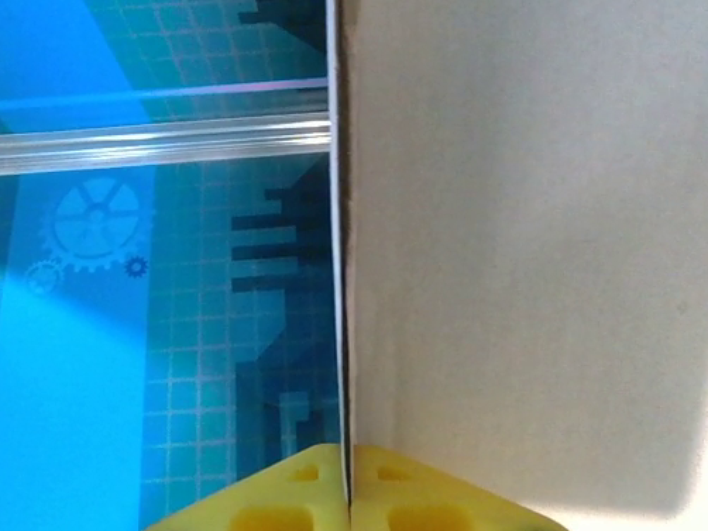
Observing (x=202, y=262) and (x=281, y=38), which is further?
(x=202, y=262)

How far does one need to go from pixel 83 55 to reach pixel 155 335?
1.107 ft

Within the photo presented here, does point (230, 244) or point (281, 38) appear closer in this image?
point (281, 38)

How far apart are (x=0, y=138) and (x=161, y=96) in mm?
245

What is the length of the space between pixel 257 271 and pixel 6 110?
385mm

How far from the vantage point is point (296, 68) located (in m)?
0.663

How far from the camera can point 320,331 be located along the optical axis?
2.220 ft

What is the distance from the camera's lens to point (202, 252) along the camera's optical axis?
2.339 ft

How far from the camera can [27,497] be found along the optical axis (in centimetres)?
61.0

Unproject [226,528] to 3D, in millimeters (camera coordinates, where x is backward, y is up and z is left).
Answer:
(-66, -32, 15)

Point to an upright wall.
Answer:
(553, 209)

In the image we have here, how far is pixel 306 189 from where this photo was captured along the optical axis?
2.436 feet

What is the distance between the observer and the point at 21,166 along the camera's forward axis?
75.2 centimetres

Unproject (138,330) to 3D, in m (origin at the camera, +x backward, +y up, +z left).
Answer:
(-0.679, -0.081, 0.268)

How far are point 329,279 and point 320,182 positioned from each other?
0.139 metres

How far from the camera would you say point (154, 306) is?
0.690 m

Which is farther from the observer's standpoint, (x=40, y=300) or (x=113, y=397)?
(x=40, y=300)

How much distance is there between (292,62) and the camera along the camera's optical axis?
0.655 m
